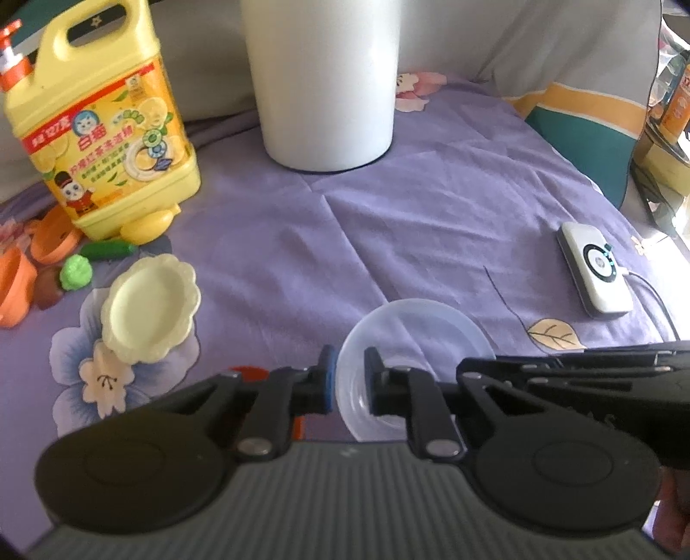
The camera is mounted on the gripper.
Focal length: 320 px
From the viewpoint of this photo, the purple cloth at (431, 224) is 27.0 centimeters away.
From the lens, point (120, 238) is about 25.9 centimeters away.
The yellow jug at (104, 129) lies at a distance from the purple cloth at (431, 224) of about 29.4 centimeters.
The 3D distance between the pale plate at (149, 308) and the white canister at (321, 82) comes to 23.6 centimeters.
